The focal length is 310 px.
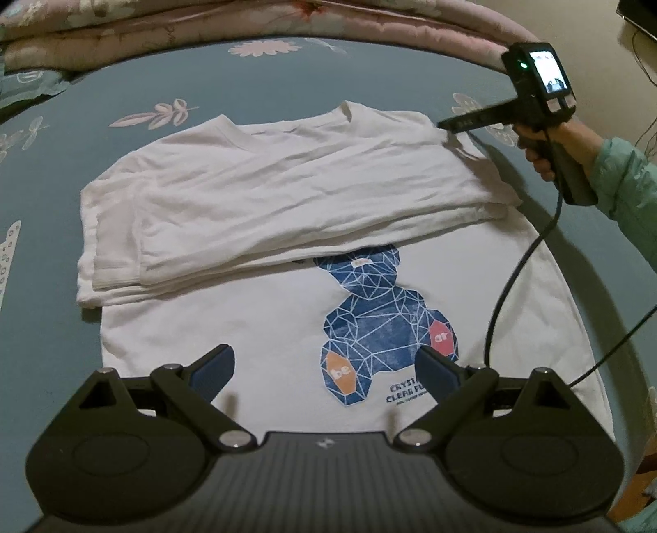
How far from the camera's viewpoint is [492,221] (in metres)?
0.279

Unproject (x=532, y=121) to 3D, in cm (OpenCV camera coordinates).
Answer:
(20.4, -15.3, 22.2)

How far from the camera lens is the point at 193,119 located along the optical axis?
31.9cm

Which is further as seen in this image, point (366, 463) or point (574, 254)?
point (574, 254)

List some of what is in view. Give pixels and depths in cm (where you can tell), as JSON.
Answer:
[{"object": "white T-shirt", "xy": [255, 336], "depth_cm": 19.3}, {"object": "black cable", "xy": [513, 279]}, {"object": "blue floral bedsheet", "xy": [288, 78], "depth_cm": 40.2}, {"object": "layered band", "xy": [279, 197]}]

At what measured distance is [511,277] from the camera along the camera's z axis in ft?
0.807

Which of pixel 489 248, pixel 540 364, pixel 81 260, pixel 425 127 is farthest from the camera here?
pixel 425 127

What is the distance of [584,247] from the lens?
0.984 ft

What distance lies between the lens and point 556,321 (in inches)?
9.03

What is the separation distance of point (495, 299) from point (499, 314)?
0.014 metres

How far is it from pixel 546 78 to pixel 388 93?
0.275 meters

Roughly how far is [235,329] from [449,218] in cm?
20.3

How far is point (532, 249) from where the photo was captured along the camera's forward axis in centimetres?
26.6

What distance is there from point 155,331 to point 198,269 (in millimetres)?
53

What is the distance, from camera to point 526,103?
0.213 m

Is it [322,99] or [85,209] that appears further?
[322,99]

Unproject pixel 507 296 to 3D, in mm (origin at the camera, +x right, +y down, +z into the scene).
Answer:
(160, 17, 235)

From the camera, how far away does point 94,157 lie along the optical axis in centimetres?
27.0
